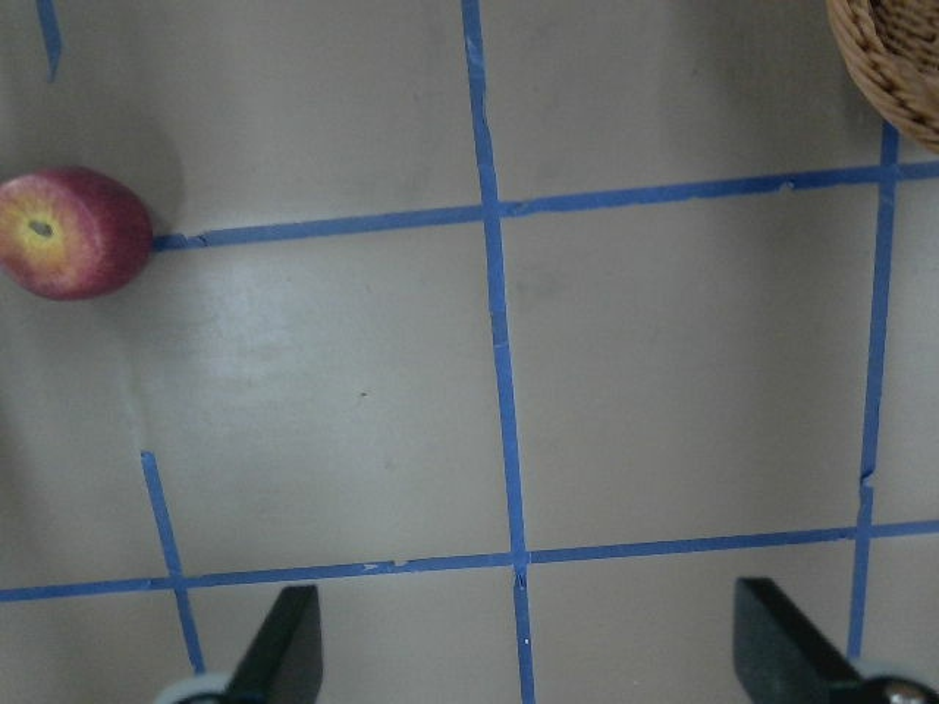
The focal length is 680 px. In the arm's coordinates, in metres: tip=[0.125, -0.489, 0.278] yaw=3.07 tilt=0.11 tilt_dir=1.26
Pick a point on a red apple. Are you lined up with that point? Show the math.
Red apple: pixel (77, 231)
Where the gripper would land: (502, 348)
Gap right in the image ≈ -0.225 m
Gap up in the image ≈ 0.081 m
Image right, in the arm's axes = (cos(yaw), sin(yaw)) = (cos(3.07), sin(3.07)) = (-0.997, 0.072)
Image up, in the arm's axes = (-sin(yaw), cos(yaw)) = (-0.072, -0.997)
Move = gap right · image right + gap up · image up = -0.225 · (-0.997, 0.072) + 0.081 · (-0.072, -0.997) = (0.218, -0.097) m
New position = tip + move = (0.125, -0.489) + (0.218, -0.097) = (0.343, -0.586) m
Distance to move = √(0.218² + (-0.097)²) = 0.239 m
Lined up (within 0.02 m)? 0.239 ≥ 0.02, so no
